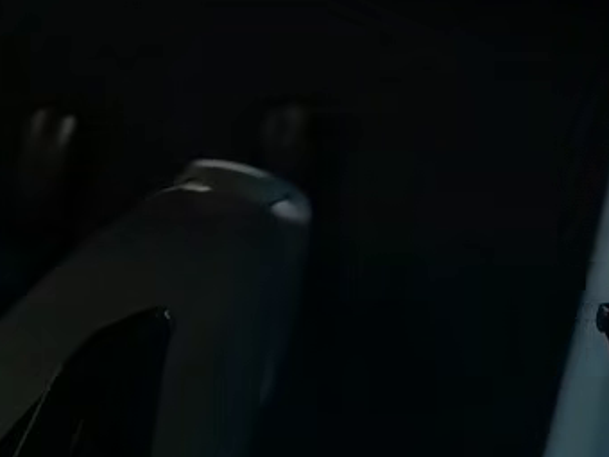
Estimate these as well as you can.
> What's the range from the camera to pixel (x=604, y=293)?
~0.65 m
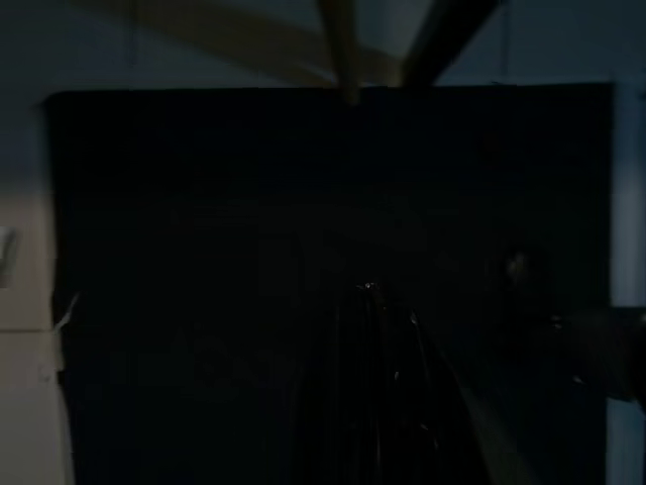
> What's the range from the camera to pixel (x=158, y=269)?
~0.65 m
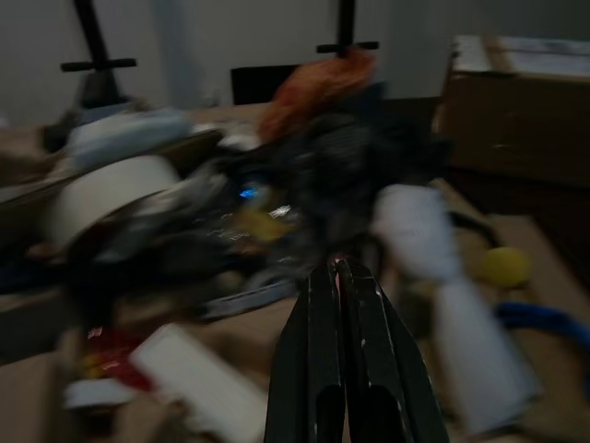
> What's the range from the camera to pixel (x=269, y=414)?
~0.06 m
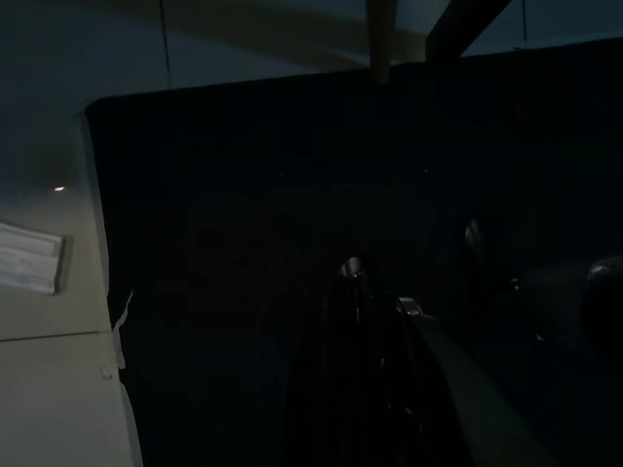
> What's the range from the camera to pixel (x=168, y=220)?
~0.64 m
